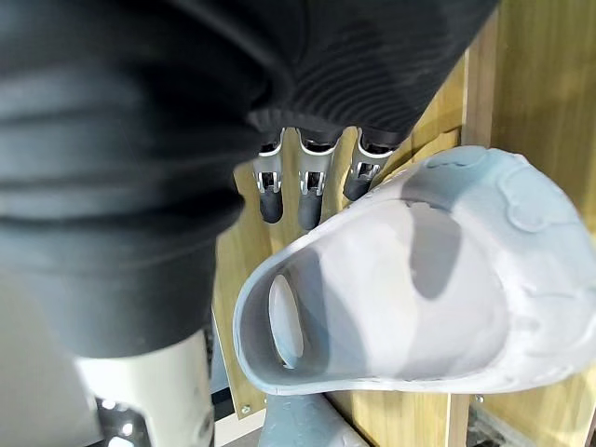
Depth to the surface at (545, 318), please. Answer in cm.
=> It's about 9.6cm away.
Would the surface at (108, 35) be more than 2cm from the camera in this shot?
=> Yes.
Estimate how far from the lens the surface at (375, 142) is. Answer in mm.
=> 98mm, roughly.
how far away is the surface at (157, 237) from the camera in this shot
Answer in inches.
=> The surface at (157, 237) sits about 1.8in away.
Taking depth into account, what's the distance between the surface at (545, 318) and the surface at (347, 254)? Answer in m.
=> Estimated: 0.084m.
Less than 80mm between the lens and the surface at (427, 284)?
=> No.
